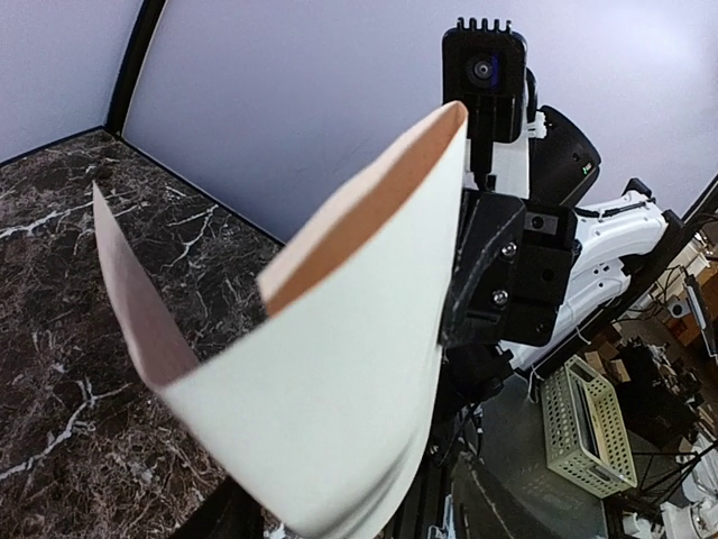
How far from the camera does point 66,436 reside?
258mm

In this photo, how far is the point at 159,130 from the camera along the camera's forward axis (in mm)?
664

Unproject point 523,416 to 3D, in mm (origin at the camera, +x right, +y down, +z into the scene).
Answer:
(322, 269, 631)

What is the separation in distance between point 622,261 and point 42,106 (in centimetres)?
87.4

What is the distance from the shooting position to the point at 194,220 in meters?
0.563

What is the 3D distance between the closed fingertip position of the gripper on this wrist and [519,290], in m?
0.119

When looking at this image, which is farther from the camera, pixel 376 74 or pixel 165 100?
pixel 165 100

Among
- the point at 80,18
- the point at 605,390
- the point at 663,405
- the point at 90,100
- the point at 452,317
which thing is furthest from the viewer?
the point at 663,405

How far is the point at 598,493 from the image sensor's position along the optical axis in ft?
1.798

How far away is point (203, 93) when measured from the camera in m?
0.611

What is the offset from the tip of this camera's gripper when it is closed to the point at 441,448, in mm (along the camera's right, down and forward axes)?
(120, 184, 377)

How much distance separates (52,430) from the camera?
253 mm

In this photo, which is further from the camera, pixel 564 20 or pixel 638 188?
pixel 564 20

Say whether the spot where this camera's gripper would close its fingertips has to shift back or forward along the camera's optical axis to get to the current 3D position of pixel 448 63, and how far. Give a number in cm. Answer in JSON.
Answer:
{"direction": "forward", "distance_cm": 5.0}

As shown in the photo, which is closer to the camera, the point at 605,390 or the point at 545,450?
the point at 545,450

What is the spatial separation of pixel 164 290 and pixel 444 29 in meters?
0.531

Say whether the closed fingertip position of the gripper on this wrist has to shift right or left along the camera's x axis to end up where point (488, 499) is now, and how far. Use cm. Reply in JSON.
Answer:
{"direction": "right", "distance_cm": 2.6}

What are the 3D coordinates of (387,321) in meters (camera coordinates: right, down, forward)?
(0.007, 0.009, 0.066)

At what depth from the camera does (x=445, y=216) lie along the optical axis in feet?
0.258

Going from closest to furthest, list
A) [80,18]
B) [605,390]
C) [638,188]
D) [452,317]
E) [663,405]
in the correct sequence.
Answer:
[452,317] < [638,188] < [80,18] < [605,390] < [663,405]

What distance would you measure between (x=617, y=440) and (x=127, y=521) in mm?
855

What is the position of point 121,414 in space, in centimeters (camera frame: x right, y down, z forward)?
(-21.7, 13.7, 30.6)

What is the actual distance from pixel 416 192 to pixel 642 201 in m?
0.435

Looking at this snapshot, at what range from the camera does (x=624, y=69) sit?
1.410ft

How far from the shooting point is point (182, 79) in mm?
604

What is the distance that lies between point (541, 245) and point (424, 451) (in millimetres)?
384

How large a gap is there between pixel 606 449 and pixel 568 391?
0.193 metres
